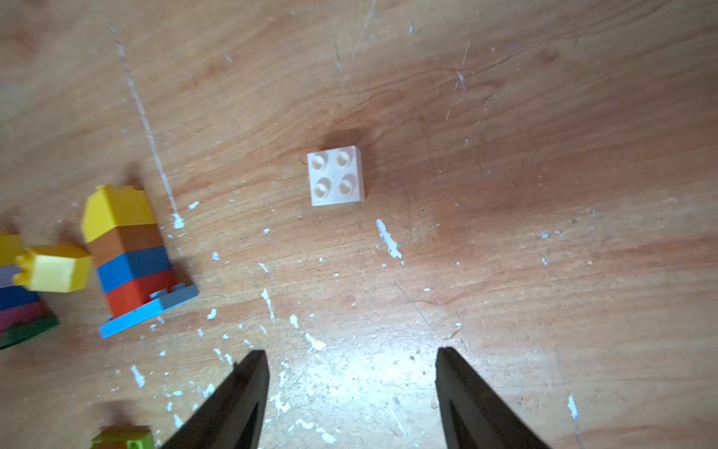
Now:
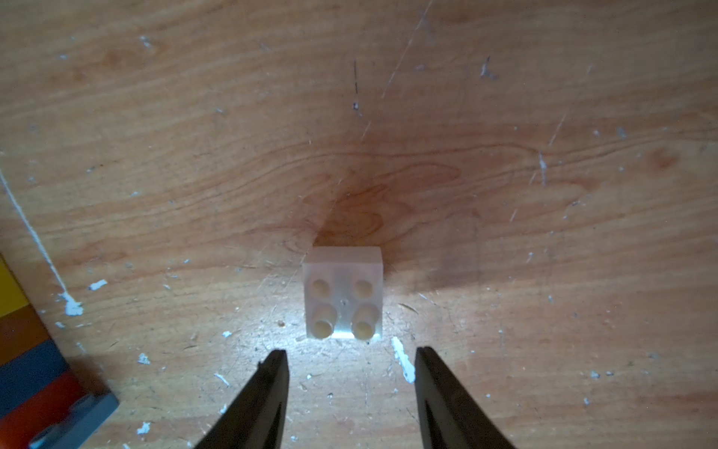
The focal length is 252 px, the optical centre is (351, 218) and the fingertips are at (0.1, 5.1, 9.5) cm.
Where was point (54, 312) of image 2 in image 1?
[168, 227]
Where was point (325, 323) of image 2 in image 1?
[322, 191]
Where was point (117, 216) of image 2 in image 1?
[207, 158]
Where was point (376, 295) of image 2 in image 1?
[353, 166]
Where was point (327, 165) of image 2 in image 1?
[324, 104]
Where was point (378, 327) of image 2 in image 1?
[357, 192]
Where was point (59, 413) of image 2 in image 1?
[166, 286]
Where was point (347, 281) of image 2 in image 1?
[334, 159]
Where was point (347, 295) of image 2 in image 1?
[335, 170]
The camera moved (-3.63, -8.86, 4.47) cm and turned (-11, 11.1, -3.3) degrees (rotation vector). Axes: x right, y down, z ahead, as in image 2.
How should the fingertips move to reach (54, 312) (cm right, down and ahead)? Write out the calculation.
In image 1: (168, 227)
Lens distortion: small
Without the rotation = (168, 227) rotated by (11, -11.1, 3.3) degrees = (77, 161)
Parallax in y = 161 - 312 = -151 px
Pixels from centre = 161 - 218 = -57 px
Depth = (focal length * move down - pixels from centre * move ahead) / parallax = (252 * (-8.86) - (-57) * 4.47) / (-151) = (-2232.72 - (-254.79)) / (-151) = -1977.93 / (-151) = 13.1 cm
Right of the camera ≈ -15.4 cm
Down from the camera ≈ 4.6 cm
Offset = (right, down, depth) - fingertips = (-15.4, 4.6, 13.1) - (0.1, 5.1, 9.5) = (-15.5, -0.5, 3.6) cm
Would the fingertips close on that exact spot? no
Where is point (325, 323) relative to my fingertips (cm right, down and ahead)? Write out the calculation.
In image 1: (322, 191)
Lens distortion: small
Without the rotation = (322, 191) rotated by (11, -11.1, 3.3) degrees = (272, 135)
Parallax in y = 135 - 323 = -188 px
Pixels from centre = 135 - 218 = -83 px
Depth = (focal length * move down - pixels from centre * move ahead) / parallax = (252 * (-8.86) - (-83) * 4.47) / (-188) = (-2232.72 - (-371.01)) / (-188) = -1861.71 / (-188) = 9.9 cm
Right of the camera ≈ -1.0 cm
Down from the camera ≈ 3.8 cm
Offset = (right, down, depth) - fingertips = (-1.0, 3.8, 9.9) - (0.1, 5.1, 9.5) = (-1.1, -1.3, 0.4) cm
Would the fingertips close on that exact spot? maybe
